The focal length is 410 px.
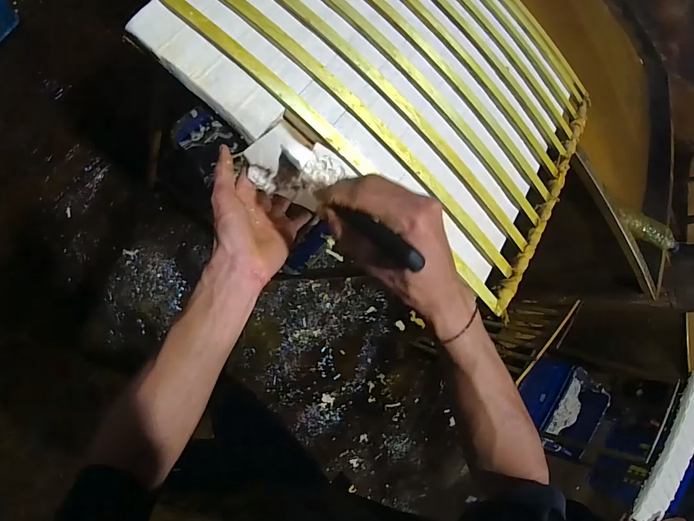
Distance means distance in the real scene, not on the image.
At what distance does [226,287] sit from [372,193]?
15.2cm

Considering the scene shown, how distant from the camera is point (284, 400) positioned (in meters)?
1.387

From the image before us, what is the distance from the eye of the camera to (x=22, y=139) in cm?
99.3

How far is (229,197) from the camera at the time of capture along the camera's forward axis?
0.363 m

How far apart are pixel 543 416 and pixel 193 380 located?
156.2 centimetres

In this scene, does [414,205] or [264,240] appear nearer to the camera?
[414,205]

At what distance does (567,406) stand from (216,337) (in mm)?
1780

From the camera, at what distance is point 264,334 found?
1376mm

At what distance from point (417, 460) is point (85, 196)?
1640 millimetres

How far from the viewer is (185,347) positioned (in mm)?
328

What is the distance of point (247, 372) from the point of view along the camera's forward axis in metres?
1.321

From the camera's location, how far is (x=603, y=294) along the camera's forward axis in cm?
108.6

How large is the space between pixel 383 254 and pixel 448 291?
0.062m

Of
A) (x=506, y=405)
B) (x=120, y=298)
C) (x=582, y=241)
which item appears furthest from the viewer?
(x=120, y=298)

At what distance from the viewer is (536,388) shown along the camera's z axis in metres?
1.587

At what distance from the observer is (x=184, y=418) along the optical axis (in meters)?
0.320

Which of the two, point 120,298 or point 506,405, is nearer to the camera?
point 506,405

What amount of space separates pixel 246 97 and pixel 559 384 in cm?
168.5

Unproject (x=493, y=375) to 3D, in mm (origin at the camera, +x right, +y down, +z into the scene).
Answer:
(131, 101, 335)

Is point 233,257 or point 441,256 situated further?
point 233,257

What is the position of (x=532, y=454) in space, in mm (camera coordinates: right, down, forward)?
(182, 184, 332)

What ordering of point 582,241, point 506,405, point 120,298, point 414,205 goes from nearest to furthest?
point 414,205
point 506,405
point 582,241
point 120,298

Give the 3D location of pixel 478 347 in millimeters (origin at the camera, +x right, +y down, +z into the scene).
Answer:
(112, 74, 330)
